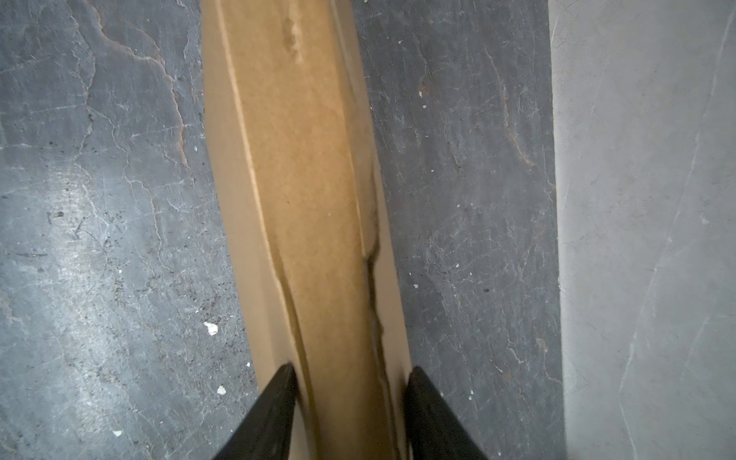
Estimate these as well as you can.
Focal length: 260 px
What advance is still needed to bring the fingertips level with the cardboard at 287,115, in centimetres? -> Roughly 1.1 cm
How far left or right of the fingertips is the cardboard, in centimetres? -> 1.5 cm left
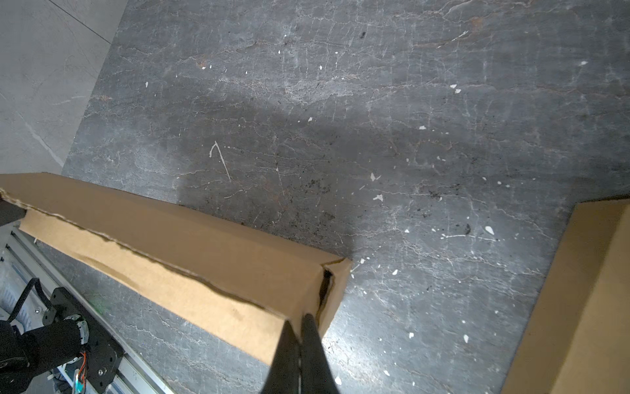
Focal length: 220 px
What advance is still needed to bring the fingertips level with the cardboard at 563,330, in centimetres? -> Roughly 4.8 cm
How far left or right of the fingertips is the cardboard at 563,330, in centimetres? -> 20.8 cm right
